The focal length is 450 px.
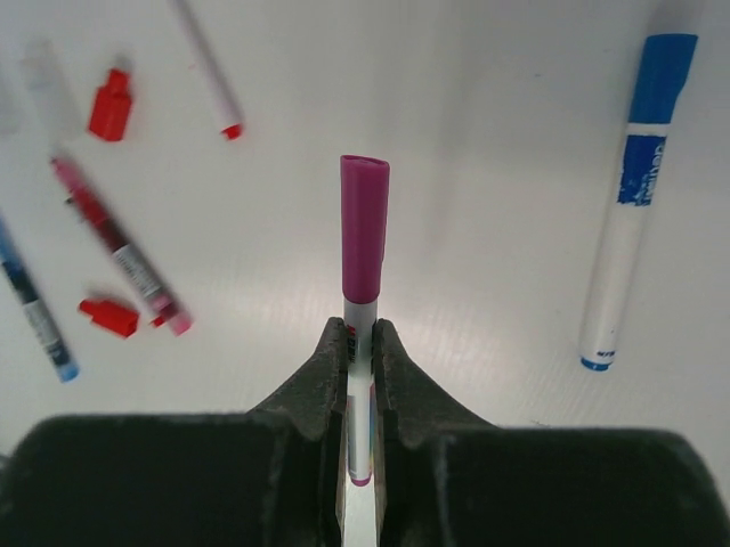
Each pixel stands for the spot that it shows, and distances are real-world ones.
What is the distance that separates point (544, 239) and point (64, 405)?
335 millimetres

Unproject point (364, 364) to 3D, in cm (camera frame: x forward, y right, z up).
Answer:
(14.2, -0.1, -2.9)

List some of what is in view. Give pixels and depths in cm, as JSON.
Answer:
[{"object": "white pen", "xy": [362, 309], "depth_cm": 13.1}, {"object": "blue-capped pen", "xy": [632, 217], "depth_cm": 18.7}]

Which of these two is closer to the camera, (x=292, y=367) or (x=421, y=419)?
(x=421, y=419)

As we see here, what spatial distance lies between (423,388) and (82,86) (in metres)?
0.24

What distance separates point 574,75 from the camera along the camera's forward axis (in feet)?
0.59

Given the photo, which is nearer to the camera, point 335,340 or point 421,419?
point 421,419

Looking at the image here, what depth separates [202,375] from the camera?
27.8 centimetres

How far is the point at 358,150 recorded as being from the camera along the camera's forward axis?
20.9 cm

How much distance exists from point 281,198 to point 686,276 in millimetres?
194

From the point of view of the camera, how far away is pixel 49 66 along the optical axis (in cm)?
22.3

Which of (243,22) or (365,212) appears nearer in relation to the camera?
(365,212)

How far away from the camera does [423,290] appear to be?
0.23 m

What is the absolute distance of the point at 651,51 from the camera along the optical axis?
0.547ft

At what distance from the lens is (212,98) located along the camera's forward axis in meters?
0.21

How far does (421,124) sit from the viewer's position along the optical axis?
19.9 cm

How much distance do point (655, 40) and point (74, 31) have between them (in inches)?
10.09

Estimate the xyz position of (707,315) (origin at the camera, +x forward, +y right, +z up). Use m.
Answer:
(0.206, 0.158, -0.019)
